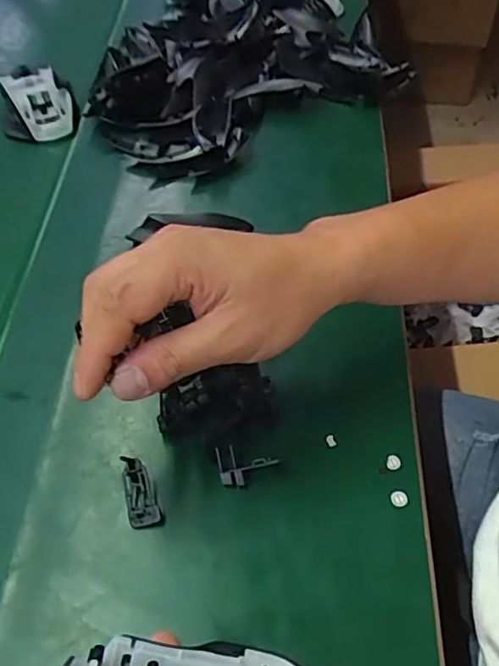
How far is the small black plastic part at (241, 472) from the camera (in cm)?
38.3
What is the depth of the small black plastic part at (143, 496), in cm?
36.5
